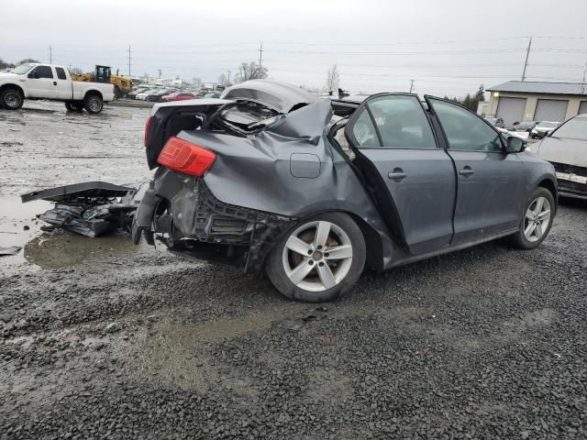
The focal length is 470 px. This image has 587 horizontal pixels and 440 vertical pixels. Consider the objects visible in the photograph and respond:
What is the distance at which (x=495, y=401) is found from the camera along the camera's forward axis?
2.46 m

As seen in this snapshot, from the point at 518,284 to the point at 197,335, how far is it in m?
2.84

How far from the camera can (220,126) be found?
3404mm

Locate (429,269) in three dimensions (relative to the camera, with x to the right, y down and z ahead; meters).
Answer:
(1.26, 0.46, 4.36)

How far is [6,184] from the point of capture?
6816mm

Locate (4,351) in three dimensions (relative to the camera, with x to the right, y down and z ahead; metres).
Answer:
(-1.62, 0.74, 2.64)

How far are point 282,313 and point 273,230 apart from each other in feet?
1.99

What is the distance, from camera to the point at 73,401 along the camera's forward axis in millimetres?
2266

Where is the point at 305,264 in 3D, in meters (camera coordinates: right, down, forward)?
(0.09, 0.32, 3.38)

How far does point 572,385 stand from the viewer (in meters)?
2.63

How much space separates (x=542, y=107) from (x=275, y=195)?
60.7 metres

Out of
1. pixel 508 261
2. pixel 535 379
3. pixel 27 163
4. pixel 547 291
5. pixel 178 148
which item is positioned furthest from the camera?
pixel 27 163

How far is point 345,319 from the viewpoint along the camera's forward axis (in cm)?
327

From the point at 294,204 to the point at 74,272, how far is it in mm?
1976

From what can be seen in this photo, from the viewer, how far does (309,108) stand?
348 centimetres

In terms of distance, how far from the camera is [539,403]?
2455 mm

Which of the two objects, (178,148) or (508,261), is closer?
(178,148)

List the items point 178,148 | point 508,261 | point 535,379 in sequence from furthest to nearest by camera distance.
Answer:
point 508,261 > point 178,148 > point 535,379

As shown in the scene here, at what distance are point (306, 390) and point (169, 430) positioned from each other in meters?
0.72

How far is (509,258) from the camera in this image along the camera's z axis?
485cm

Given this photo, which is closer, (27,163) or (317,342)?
(317,342)

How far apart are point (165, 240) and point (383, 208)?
5.41 ft
